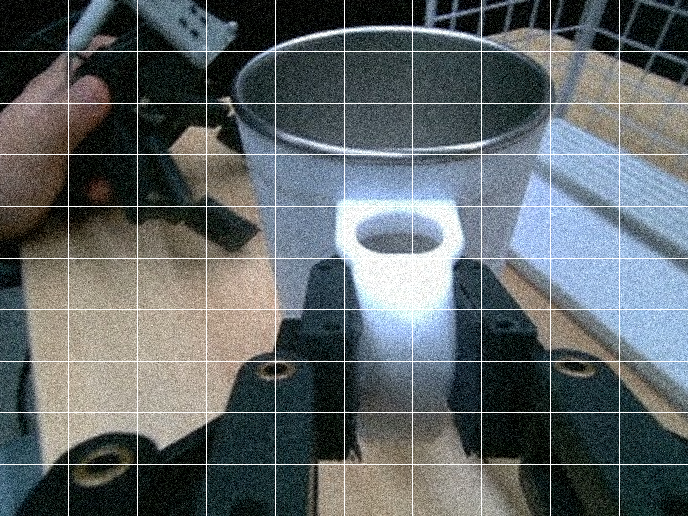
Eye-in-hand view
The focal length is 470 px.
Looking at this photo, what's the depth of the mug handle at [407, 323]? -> Approximately 8.1 cm.
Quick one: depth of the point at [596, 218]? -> Approximately 28.8 cm.
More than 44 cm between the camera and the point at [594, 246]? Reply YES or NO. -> NO.
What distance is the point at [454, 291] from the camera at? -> Approximately 8.3 cm.
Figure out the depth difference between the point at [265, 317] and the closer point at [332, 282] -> Approximately 17.5 cm.
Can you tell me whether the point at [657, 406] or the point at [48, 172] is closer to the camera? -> The point at [657, 406].
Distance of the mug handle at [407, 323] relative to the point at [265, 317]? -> Approximately 18.7 cm.
